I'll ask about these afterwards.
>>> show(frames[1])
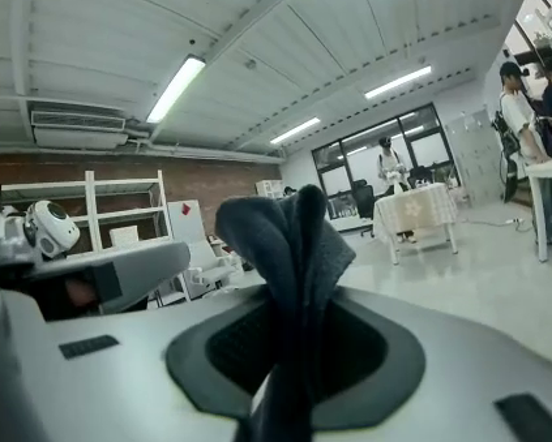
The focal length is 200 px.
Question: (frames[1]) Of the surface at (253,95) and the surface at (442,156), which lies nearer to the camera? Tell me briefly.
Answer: The surface at (253,95), I think.

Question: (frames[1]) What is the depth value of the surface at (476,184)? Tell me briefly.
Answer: Maybe 2.75 m.

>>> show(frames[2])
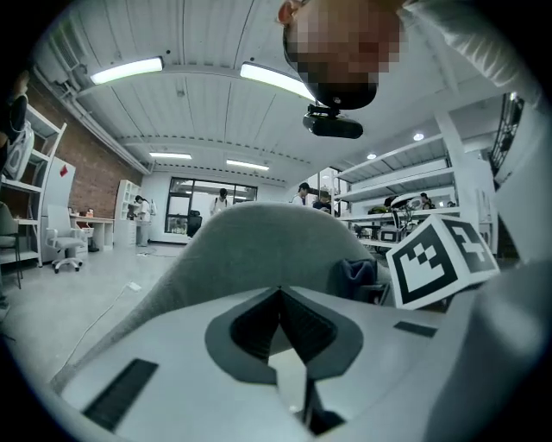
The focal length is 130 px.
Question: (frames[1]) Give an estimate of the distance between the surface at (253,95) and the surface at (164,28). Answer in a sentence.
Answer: My estimate is 1.75 m.

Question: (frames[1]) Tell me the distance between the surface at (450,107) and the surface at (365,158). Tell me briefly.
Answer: Looks like 2.30 m.

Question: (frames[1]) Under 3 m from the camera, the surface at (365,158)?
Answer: no

